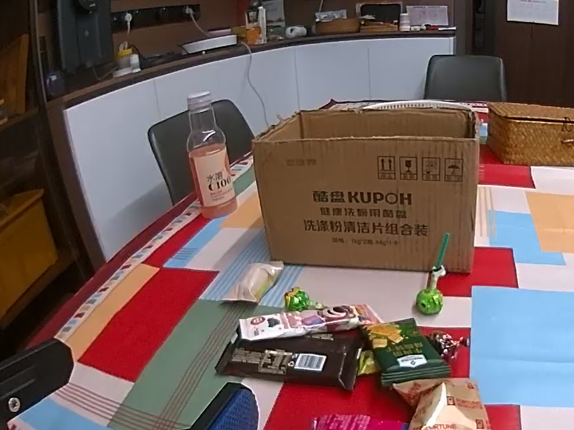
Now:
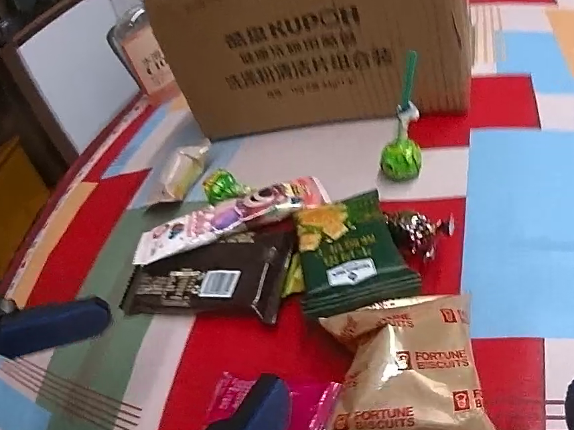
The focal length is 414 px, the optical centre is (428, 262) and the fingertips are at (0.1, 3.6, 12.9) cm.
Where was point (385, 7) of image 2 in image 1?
[430, 198]
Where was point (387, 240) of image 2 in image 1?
[429, 346]
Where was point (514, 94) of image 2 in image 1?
[501, 262]
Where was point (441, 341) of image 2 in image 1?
[468, 396]
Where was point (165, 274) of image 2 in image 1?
[260, 351]
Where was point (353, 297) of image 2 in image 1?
[412, 375]
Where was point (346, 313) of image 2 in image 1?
[410, 381]
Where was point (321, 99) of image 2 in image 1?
[372, 251]
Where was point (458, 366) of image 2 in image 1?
[477, 408]
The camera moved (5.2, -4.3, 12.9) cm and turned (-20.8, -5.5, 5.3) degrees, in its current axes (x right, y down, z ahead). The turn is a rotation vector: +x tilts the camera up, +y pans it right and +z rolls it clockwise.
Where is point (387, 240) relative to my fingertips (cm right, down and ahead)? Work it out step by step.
Match in image 1: (429, 346)
Lens distortion: small
Corrected for the turn = (429, 346) rotated by (20.8, 5.5, -5.3) degrees = (470, 192)
Parallax in x = 470 - 387 = 83 px
Pixels from centre = 470 - 428 = 42 px
Depth = (focal length * move right - pixels from centre * move ahead) / parallax = (414 * 5.2 - 42 * 12.9) / 83 = (2152.8 - 541.8) / 83 = 1611 / 83 = 19.4 cm
Right of the camera = (x - centre x) * depth / focal length = (387 - 428) * 19.4 / 414 = -1.9 cm
Down from the camera = (y - centre y) * depth / focal length = (240 - 262) * 19.4 / 414 = -1.0 cm
From the fingertips = (right, down, depth) - fingertips = (-1.9, -1.0, 19.4) - (0.1, 3.6, 12.9) = (-2.0, -4.6, 6.5) cm
Between the fingers? no
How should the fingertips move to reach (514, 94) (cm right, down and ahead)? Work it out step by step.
Match in image 1: (501, 262)
Lens distortion: too large to triangulate
Depth ~ 29.8 cm
Right of the camera ~ 6.7 cm
Down from the camera ~ -13.0 cm
From the fingertips = (right, down, depth) - fingertips = (6.7, -13.0, 29.8) - (0.1, 3.6, 12.9) = (6.6, -16.6, 16.9) cm
Between the fingers? no
